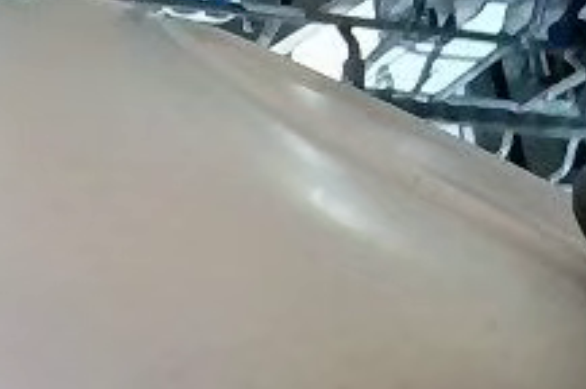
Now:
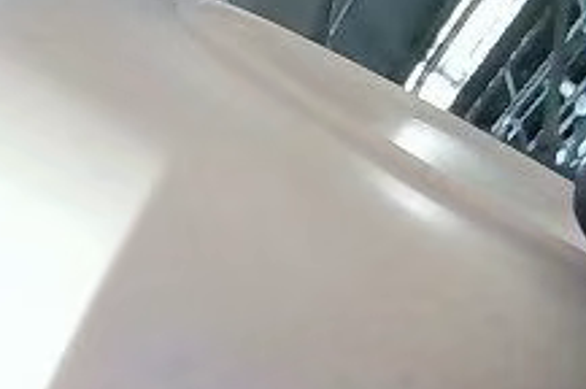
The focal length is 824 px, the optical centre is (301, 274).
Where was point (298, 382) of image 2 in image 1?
moved
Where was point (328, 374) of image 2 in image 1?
moved
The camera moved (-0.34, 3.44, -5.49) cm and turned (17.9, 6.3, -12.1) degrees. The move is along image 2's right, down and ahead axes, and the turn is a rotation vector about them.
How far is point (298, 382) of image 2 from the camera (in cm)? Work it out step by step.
Same point in image 1: it moved, so can't triangulate
Depth ~ 8.1 cm
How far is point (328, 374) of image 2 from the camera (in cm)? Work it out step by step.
Same point in image 1: it moved, so can't triangulate
Depth ~ 8.0 cm
